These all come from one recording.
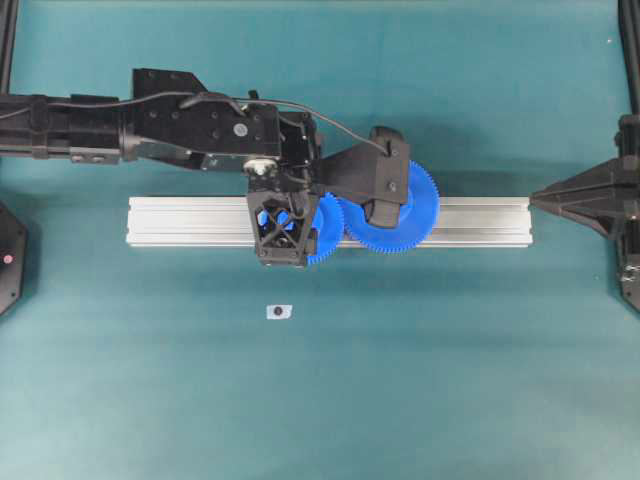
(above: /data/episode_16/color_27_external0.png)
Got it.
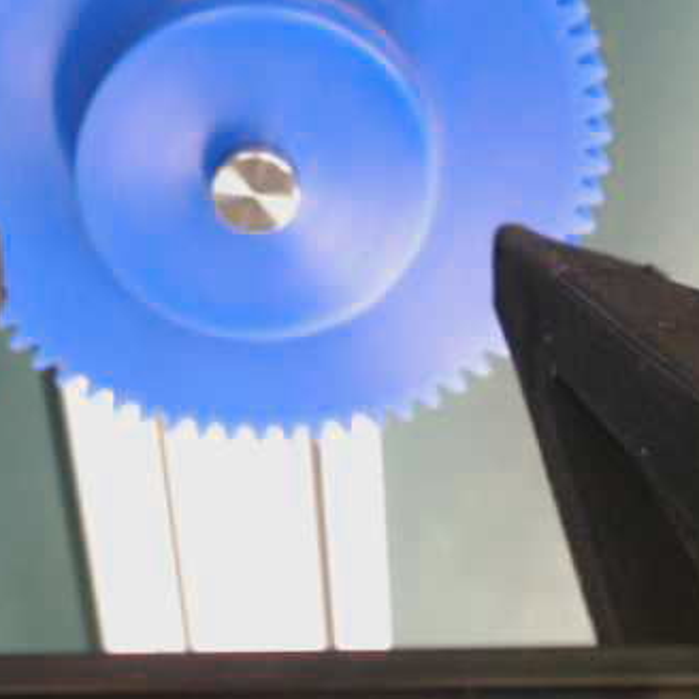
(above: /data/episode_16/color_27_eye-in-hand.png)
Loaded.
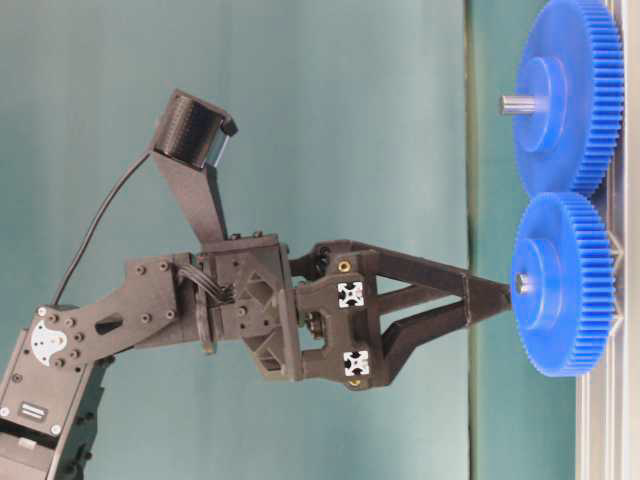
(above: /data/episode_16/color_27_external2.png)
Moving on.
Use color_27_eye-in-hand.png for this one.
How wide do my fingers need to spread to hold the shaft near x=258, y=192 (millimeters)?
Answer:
about 12 millimeters
